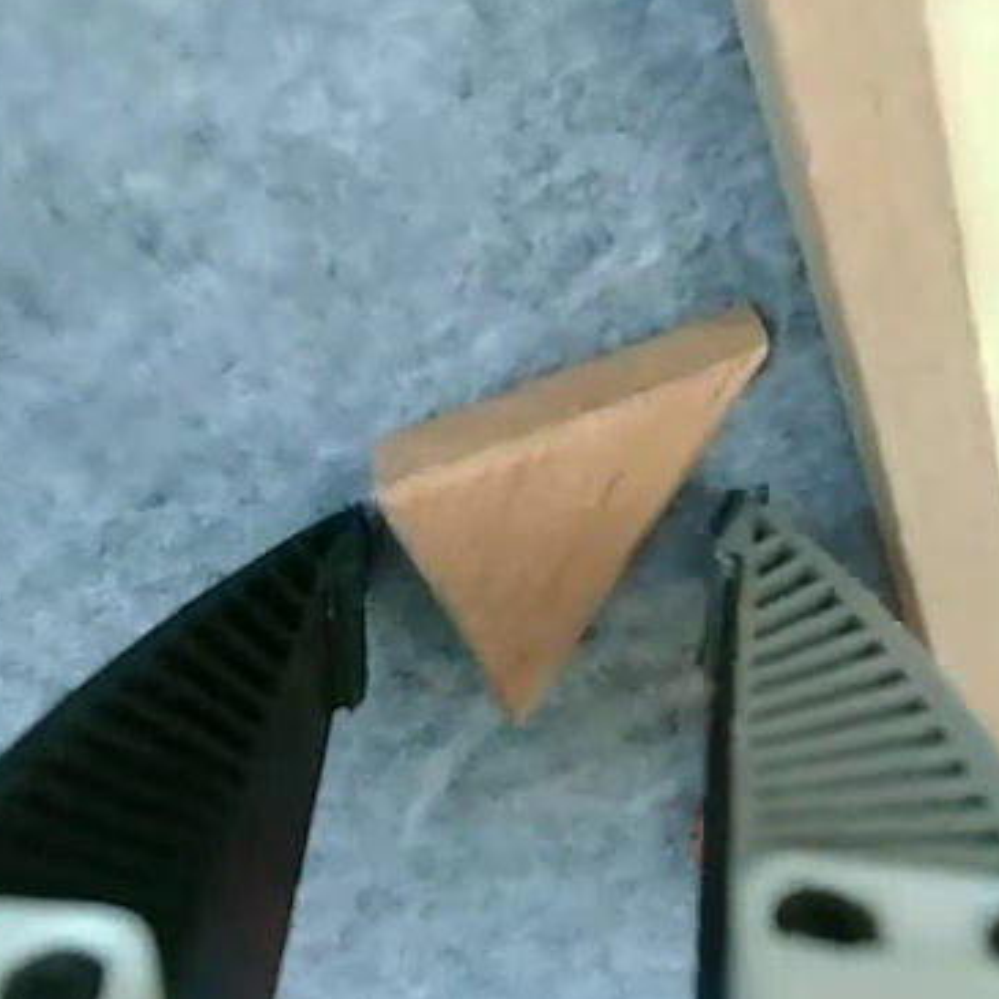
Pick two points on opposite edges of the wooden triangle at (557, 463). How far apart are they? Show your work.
Physical span: about 1.9 cm
Edge pixels: (471, 406), (651, 525)
Apparent span = sqrt((651 - 471)^2 + (525 - 406)^2) = 216 px
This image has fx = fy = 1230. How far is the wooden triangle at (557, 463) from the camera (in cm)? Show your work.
Depth = focal length * physical span / apparent span = 1230 * 1.9 / 216 = 10.8 cm
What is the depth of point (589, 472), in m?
0.104
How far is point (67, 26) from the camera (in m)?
0.086
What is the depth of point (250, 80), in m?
0.090
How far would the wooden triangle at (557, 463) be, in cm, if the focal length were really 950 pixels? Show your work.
Depth = focal length * physical span / apparent span = 950 * 1.9 / 216 = 8.4 cm
